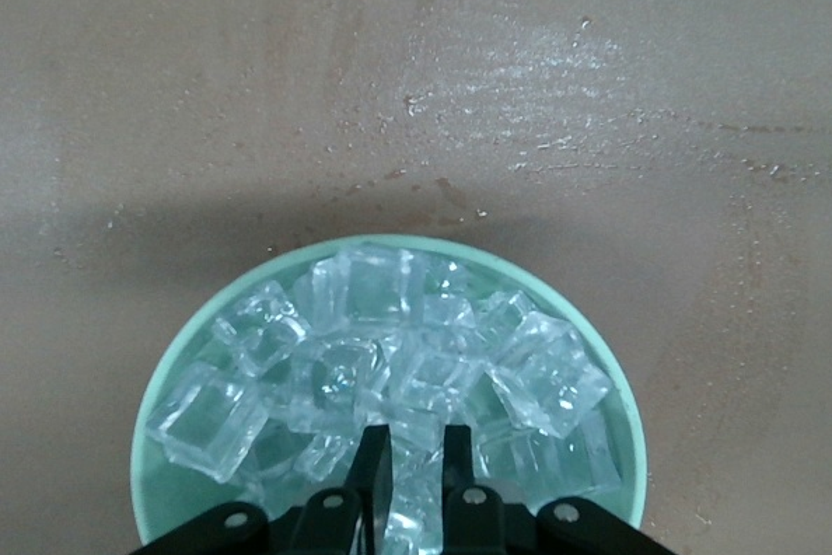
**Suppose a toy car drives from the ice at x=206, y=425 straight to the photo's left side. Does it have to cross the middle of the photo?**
no

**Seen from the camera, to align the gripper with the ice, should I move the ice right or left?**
right

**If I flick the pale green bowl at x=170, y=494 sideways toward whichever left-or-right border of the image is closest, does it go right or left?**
left

